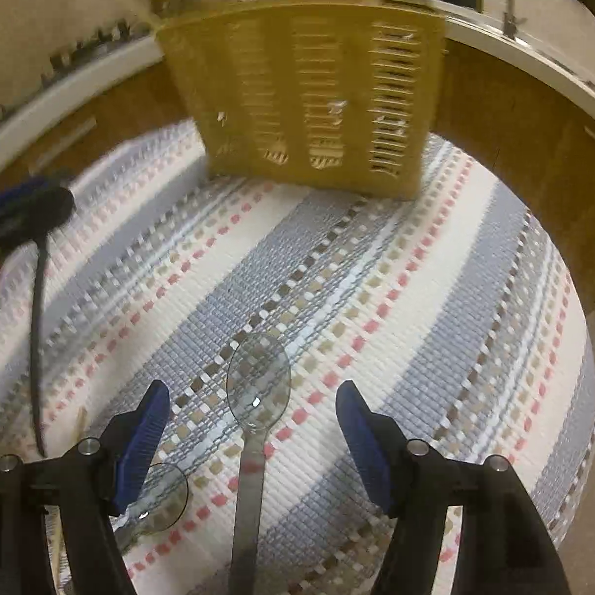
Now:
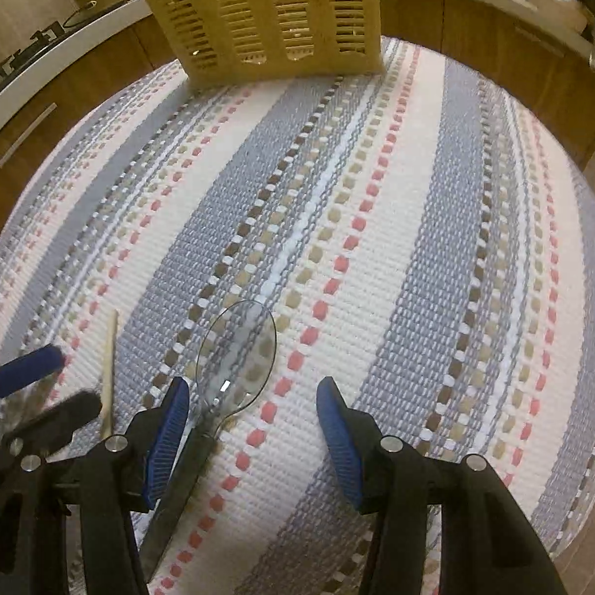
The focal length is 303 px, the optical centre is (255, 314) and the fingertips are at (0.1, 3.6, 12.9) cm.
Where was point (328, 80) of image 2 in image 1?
[352, 198]
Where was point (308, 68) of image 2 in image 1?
[330, 181]
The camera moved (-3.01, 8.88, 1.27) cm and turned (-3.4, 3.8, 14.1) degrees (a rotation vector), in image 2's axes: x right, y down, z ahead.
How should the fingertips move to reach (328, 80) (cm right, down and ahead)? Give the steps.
Match in image 1: (352, 198)
Lens distortion: too large to triangulate
Depth by eye ≈ 19.6 cm
Right of the camera ≈ 6.2 cm
Down from the camera ≈ -19.9 cm
Offset = (right, down, depth) − fingertips = (6.2, -19.9, 19.6) − (0.1, 3.6, 12.9) = (6.1, -23.5, 6.7) cm
If I closed now, would that point be between the fingertips? no
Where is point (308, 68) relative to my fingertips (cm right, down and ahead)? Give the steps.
Match in image 1: (330, 181)
Lens distortion: too large to triangulate
Depth by eye ≈ 19.6 cm
Right of the camera ≈ 4.5 cm
Down from the camera ≈ -21.3 cm
Offset = (right, down, depth) − fingertips = (4.5, -21.3, 19.6) − (0.1, 3.6, 12.9) = (4.4, -24.9, 6.7) cm
If I closed now, would that point be between the fingertips? no
